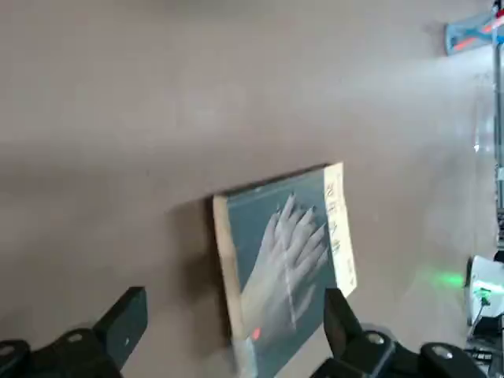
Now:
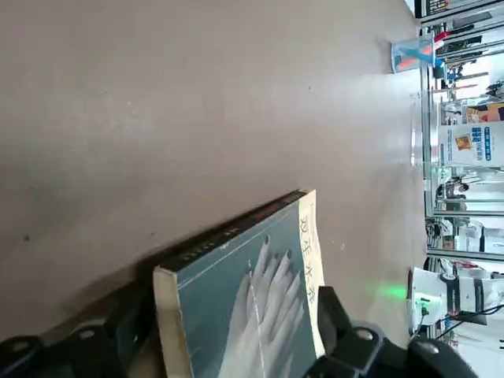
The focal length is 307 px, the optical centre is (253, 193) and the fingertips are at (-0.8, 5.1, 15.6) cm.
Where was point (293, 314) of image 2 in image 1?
[316, 255]
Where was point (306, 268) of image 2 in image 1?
[331, 225]
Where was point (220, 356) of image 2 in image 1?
[254, 260]
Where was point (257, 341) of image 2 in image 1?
[283, 262]
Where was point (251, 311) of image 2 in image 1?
[278, 239]
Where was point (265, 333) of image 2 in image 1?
[290, 260]
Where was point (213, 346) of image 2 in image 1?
[249, 251]
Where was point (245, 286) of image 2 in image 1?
[274, 220]
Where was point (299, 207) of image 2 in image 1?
[324, 175]
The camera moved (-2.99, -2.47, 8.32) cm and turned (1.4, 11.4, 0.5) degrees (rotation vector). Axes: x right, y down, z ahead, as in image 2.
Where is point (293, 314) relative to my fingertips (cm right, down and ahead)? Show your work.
In image 1: (316, 255)
Lens distortion: small
Corrected for the turn = (316, 255) rotated by (-1.4, -11.4, -0.5) degrees = (255, 261)
Shift in y = 261 - 314 = -53 px
Pixels from centre = 261 - 193 = 68 px
Depth = (focal length * move down - pixels from centre * move ahead) / shift = (307 * (-2.47) - 68 * 8.32) / (-53) = (-758.29 - 565.76) / (-53) = -1324.05 / (-53) = 25.0 cm
Right of the camera = (x - centre x) * depth / focal length = (293 - 253) * 25.0 / 307 = 3.3 cm
Down from the camera = (y - centre y) * depth / focal length = (314 - 193) * 25.0 / 307 = 9.9 cm
Offset = (right, down, depth) - fingertips = (3.3, 9.9, 25.0) - (-0.8, 5.1, 15.6) = (4.1, 4.8, 9.4) cm
Between the fingers? no
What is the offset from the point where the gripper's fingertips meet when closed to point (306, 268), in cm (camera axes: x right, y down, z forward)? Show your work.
In image 1: (331, 225)
Lens distortion: small
Corrected for the turn = (331, 225) rotated by (-1.4, -11.4, -0.5) degrees = (269, 231)
Shift in x = 269 - 306 = -37 px
Pixels from centre = 269 - 253 = 16 px
Depth = (focal length * move right - pixels from centre * move ahead) / shift = (307 * (-2.99) - 16 * 8.32) / (-37) = (-917.93 - 133.12) / (-37) = -1051.05 / (-37) = 28.4 cm
Right of the camera = (x - centre x) * depth / focal length = (306 - 253) * 28.4 / 307 = 4.9 cm
Down from the camera = (y - centre y) * depth / focal length = (268 - 193) * 28.4 / 307 = 6.9 cm
Offset = (right, down, depth) - fingertips = (4.9, 6.9, 28.4) - (-0.8, 5.1, 15.6) = (5.7, 1.8, 12.8) cm
Between the fingers? no
